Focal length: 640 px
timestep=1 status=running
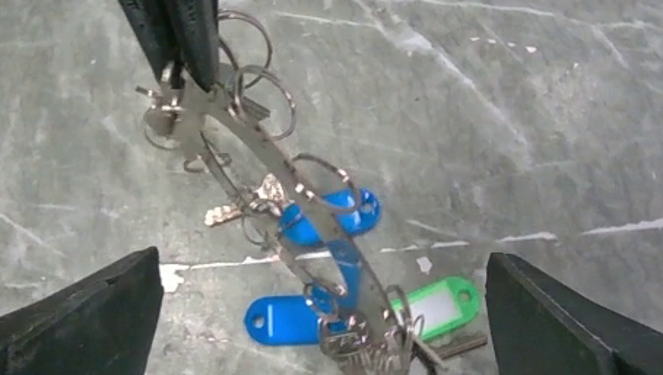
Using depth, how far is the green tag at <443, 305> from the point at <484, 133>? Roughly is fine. 9 centimeters
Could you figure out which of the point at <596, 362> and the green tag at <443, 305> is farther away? the green tag at <443, 305>
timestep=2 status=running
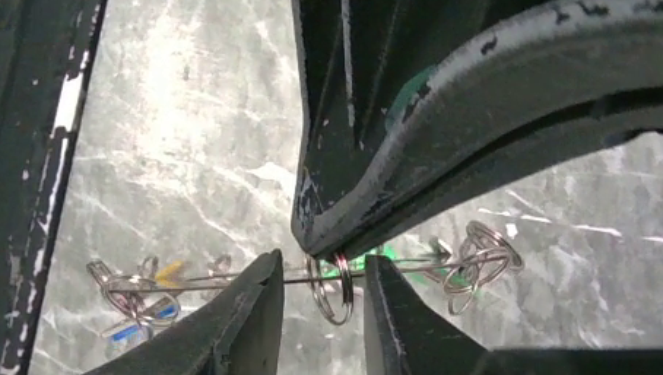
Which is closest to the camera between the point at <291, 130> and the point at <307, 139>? the point at <307, 139>
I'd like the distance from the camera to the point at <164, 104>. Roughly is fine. 37 centimeters
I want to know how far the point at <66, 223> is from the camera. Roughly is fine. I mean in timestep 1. 33 centimeters
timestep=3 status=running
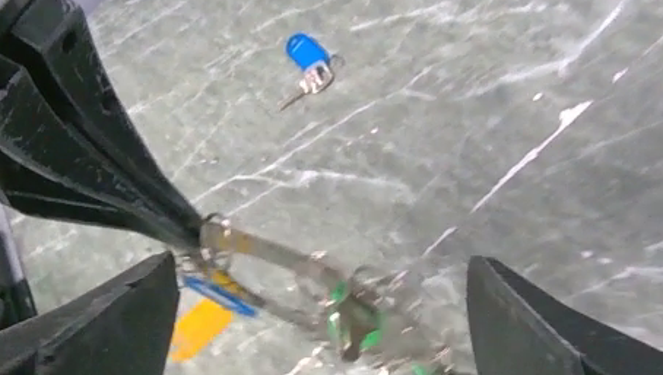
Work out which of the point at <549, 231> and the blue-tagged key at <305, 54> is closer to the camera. the point at <549, 231>
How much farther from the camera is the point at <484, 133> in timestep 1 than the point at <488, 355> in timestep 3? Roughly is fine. 19 centimeters
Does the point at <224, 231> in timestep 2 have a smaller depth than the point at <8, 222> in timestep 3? yes
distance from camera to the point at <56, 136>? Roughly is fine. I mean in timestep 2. 37 centimeters
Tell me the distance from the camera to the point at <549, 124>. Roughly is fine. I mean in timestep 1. 31 centimeters
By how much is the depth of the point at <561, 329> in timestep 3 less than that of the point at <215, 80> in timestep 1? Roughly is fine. 7 centimeters
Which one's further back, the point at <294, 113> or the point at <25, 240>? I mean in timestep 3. the point at <25, 240>
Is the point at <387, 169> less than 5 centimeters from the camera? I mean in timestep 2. no
